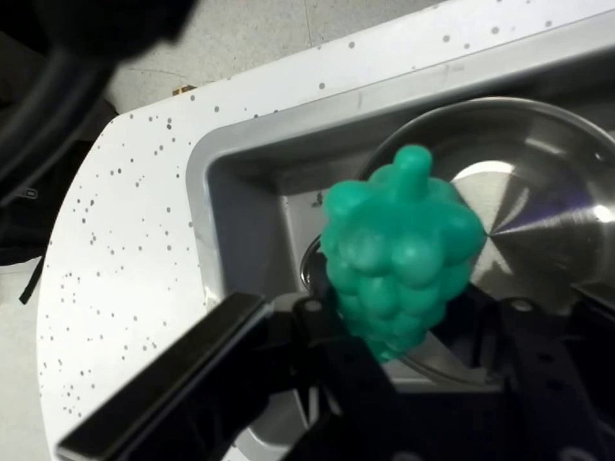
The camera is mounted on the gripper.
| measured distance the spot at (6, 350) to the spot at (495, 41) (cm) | 132.4 |
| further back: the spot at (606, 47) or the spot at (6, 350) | spot at (6, 350) |
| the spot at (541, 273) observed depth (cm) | 24.0 |
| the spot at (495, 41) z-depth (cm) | 19.1 |
